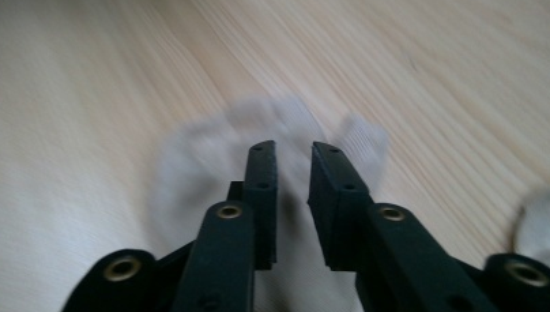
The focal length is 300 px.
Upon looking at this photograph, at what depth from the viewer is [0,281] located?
0.314 feet

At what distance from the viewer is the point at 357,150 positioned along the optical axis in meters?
0.145

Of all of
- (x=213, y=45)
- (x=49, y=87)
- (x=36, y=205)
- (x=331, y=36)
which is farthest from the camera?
(x=331, y=36)

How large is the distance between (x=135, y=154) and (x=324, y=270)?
0.296ft

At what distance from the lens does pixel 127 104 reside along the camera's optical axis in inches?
5.30

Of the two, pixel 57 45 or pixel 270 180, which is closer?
pixel 270 180

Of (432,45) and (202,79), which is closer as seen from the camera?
(202,79)

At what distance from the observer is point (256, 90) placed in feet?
0.499

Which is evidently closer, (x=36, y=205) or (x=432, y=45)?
(x=36, y=205)

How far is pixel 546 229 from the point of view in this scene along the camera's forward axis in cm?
14.2

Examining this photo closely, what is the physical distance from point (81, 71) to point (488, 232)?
0.204 meters

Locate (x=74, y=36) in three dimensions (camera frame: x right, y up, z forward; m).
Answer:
(-0.103, 0.061, 0.149)

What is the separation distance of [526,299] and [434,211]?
0.313 feet

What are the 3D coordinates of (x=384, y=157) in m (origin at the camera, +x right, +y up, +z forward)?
(0.054, -0.001, 0.146)

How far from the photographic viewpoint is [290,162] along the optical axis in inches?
5.23

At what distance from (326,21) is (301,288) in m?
0.159

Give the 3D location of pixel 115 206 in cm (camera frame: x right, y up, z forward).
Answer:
(-6.1, -1.9, 11.1)

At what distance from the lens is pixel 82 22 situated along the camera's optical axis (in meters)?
0.154

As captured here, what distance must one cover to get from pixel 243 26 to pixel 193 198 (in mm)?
111

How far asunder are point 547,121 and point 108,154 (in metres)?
0.241

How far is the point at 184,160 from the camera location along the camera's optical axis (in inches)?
4.78

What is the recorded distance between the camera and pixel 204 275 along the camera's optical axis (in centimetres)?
4.8

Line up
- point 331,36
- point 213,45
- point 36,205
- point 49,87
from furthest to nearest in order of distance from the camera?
1. point 331,36
2. point 213,45
3. point 49,87
4. point 36,205
